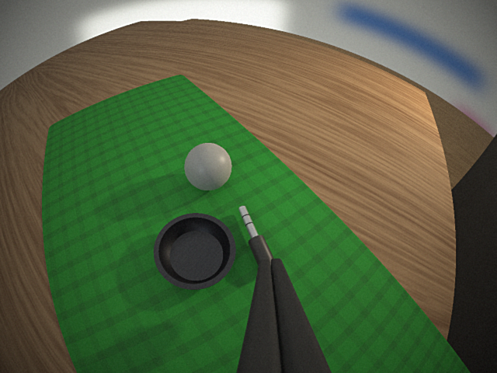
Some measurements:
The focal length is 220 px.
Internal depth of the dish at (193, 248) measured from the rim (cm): 1
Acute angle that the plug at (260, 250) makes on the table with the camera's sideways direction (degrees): 68
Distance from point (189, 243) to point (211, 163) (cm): 6
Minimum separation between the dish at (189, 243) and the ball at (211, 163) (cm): 2
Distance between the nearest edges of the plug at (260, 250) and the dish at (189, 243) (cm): 1
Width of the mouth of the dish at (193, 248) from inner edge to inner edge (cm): 5
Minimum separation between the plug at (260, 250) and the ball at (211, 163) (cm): 2
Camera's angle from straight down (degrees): 39
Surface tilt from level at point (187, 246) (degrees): 0
